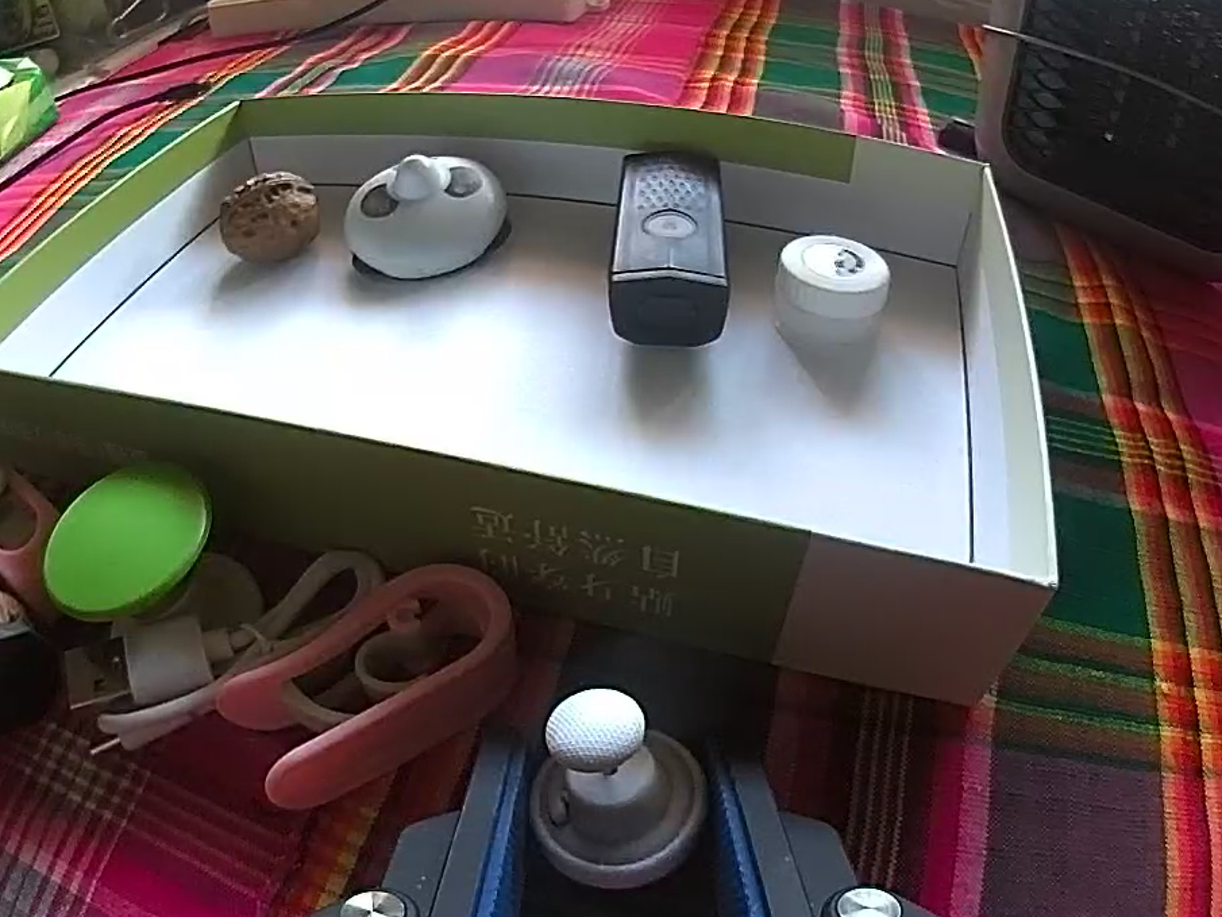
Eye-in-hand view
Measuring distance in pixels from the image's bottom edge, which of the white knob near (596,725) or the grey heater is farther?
The grey heater

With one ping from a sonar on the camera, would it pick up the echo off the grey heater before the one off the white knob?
No

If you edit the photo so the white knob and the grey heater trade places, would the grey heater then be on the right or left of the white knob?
Left

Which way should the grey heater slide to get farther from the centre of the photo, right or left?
Right

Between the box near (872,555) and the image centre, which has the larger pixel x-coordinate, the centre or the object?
The object

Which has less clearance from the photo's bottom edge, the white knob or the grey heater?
The white knob

